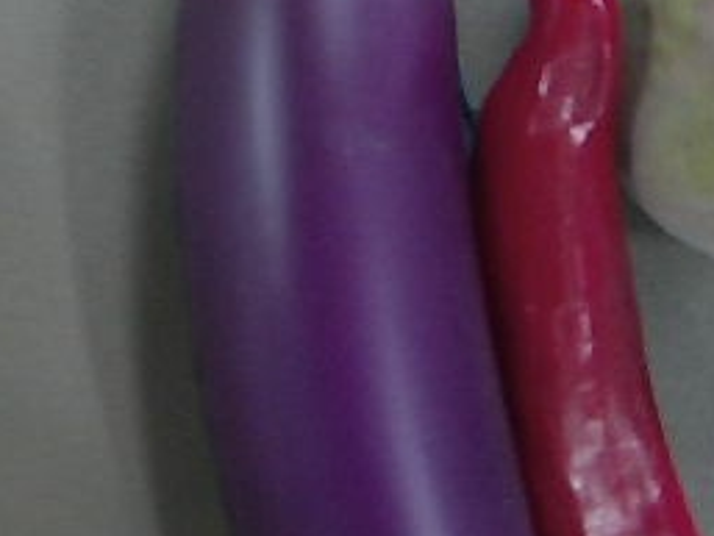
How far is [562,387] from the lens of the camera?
0.631 ft

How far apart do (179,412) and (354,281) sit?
0.047 meters

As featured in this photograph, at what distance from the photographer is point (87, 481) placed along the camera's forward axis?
19.8 centimetres

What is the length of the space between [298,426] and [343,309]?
0.053ft

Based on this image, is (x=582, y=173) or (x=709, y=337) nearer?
(x=582, y=173)

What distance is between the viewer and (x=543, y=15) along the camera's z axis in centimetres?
17.4

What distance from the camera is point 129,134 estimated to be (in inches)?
7.92

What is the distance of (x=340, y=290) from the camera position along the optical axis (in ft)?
0.557

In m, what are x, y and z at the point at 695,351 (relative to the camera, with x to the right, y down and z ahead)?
(0.055, 0.013, 0.228)

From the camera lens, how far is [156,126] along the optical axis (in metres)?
0.203

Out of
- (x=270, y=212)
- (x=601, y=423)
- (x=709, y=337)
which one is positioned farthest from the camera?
(x=709, y=337)

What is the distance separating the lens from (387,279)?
0.563 ft

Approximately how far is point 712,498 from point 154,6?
0.400 ft

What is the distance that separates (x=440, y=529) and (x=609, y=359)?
3.7 cm

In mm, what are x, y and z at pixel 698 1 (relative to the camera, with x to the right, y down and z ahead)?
(44, -35, 173)

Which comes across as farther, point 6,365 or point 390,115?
point 6,365

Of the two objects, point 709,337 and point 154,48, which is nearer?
point 154,48

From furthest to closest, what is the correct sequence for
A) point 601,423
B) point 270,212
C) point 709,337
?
point 709,337
point 601,423
point 270,212

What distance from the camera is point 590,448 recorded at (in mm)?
195

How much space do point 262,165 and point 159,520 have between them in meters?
0.064

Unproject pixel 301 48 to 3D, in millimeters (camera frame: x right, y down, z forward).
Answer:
(-7, -29, 171)

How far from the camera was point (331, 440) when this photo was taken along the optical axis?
0.171 meters
